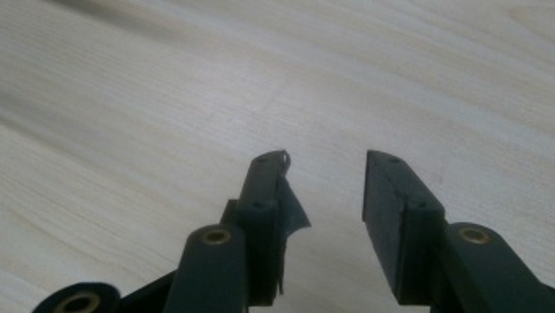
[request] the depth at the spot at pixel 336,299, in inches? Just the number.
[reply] 5.5
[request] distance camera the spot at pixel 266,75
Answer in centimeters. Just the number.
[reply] 16.6
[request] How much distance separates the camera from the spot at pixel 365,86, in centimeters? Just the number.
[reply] 15.9
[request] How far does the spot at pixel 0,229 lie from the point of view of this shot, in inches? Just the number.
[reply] 6.6
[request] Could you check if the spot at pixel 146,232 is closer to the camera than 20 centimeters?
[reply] Yes
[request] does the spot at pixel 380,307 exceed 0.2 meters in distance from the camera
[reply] No
